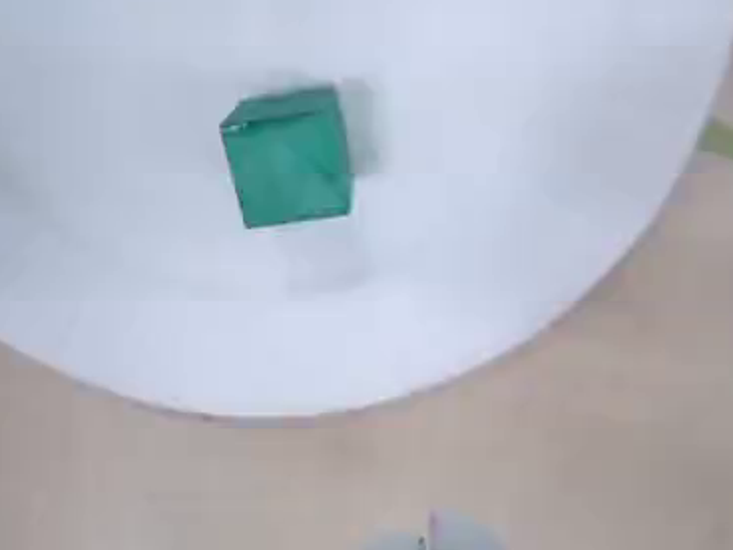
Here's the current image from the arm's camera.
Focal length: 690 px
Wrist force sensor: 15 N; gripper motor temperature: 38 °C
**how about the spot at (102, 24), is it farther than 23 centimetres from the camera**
No.

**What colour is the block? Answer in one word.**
Green

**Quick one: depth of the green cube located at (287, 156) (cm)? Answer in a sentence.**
Along the camera's viewing axis, the green cube located at (287, 156) is 11.9 centimetres out.

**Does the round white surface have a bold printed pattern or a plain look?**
The round white surface looks plain, with only soft shadows and reflections on it.

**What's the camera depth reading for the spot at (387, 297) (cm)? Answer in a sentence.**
Relative to the camera, the spot at (387, 297) sits at a depth of 15.3 centimetres.

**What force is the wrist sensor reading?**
15 N

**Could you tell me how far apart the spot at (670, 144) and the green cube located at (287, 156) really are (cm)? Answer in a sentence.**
The vector from the spot at (670, 144) to the green cube located at (287, 156) has a length of 7.3 centimetres.

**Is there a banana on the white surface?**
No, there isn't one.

